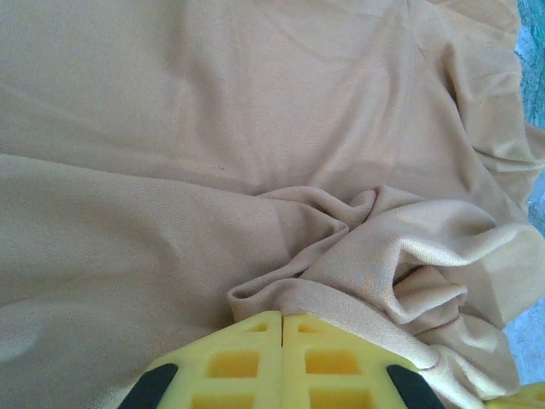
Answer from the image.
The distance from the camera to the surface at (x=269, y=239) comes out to 12 centimeters.
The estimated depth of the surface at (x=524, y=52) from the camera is 29 centimeters.
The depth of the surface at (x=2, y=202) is 8 centimeters.
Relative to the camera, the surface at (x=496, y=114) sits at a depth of 21 centimeters.
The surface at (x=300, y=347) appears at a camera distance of 7 centimeters.
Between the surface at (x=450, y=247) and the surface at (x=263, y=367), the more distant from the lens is the surface at (x=450, y=247).
